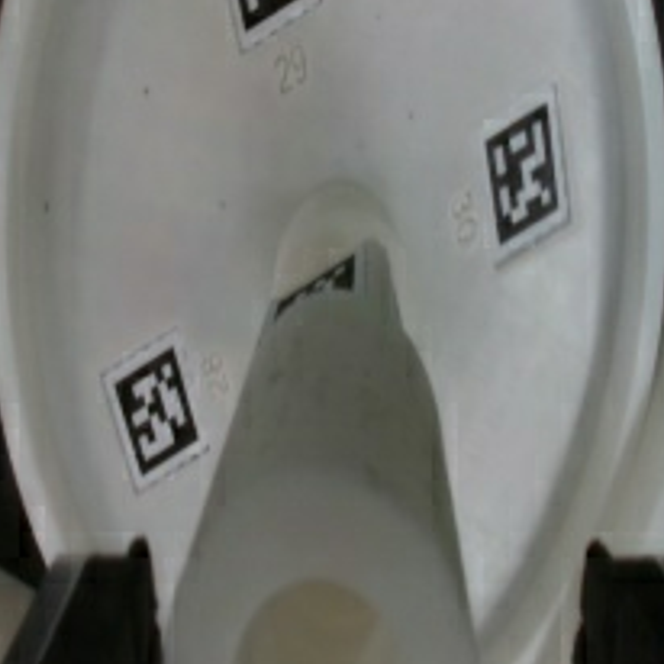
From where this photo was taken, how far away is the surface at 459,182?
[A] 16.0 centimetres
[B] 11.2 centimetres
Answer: A
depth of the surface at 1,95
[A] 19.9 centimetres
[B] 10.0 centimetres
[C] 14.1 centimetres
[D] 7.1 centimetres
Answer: C
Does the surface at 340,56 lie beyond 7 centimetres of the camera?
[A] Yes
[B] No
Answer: A
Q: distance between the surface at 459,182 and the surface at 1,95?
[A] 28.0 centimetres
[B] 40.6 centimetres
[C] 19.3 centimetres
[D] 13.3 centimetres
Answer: D
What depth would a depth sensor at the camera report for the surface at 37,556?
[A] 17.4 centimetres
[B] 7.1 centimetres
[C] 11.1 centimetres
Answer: A
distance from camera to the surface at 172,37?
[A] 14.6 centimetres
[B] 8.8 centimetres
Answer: A
